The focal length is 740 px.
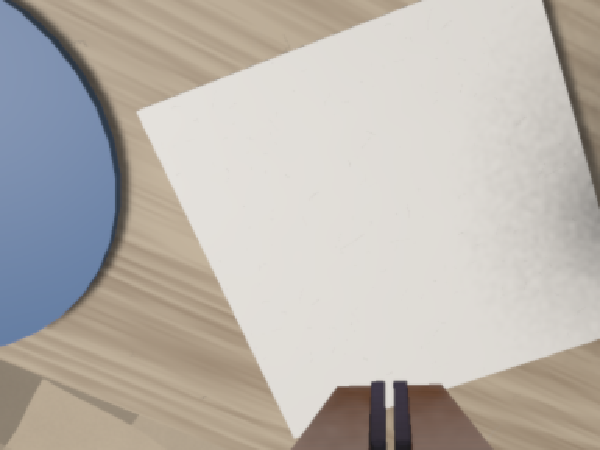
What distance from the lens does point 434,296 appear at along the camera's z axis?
0.179 metres

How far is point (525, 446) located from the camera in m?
0.195

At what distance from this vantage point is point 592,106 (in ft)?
0.544

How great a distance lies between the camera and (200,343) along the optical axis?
0.193m

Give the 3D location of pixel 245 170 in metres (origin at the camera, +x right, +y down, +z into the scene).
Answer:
(-0.012, -0.012, 0.173)

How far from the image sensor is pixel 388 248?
0.176 meters

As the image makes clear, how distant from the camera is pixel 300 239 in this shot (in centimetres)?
17.7

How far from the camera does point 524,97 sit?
0.532 ft

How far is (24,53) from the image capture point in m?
0.171

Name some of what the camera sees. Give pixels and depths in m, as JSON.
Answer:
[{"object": "tile", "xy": [398, 198], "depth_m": 0.172}]

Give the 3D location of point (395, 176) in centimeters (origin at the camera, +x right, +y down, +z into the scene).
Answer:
(2.2, -1.1, 17.1)
